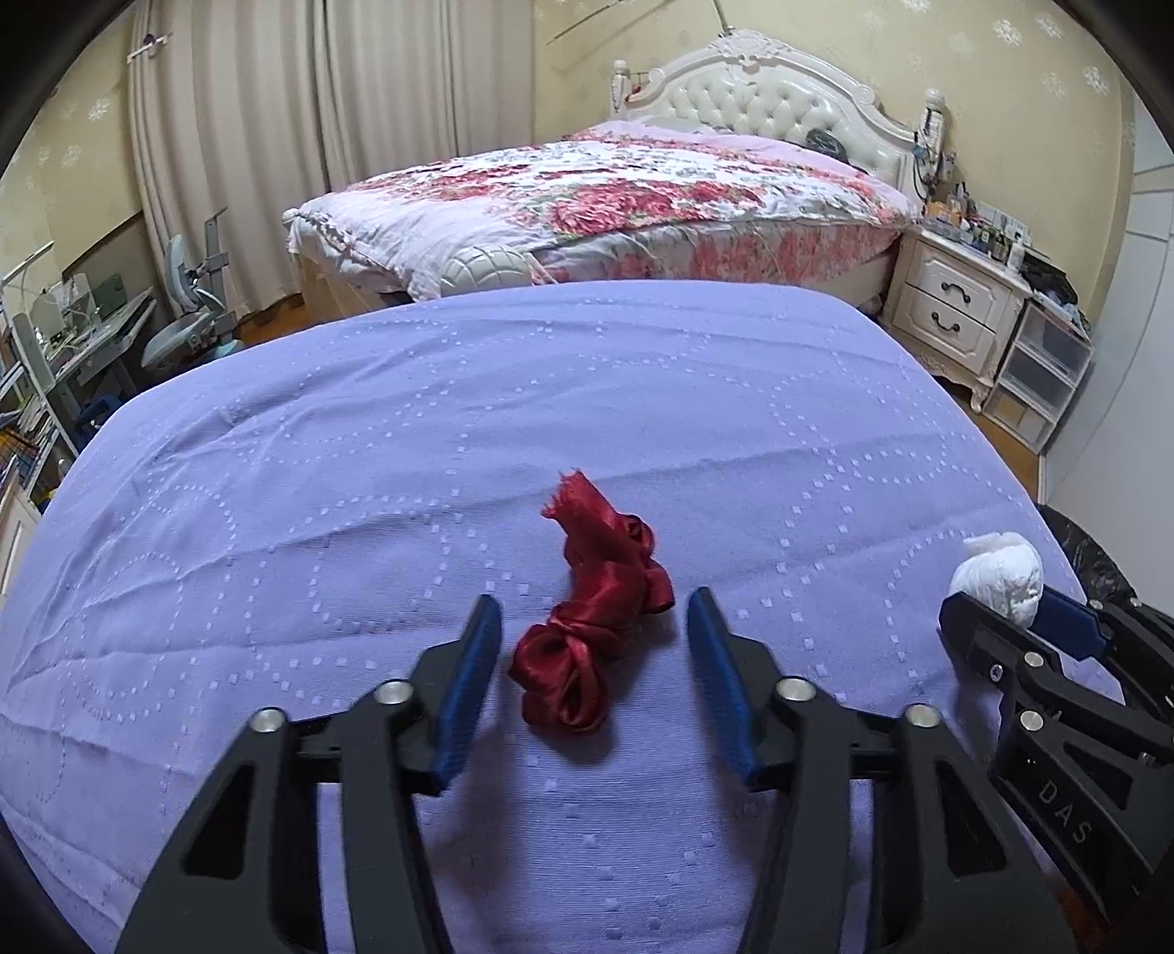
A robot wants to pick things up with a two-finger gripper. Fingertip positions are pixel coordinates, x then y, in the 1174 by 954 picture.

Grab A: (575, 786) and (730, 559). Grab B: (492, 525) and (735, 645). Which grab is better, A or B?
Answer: B

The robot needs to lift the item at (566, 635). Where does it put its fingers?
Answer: [[506, 746], [672, 528]]

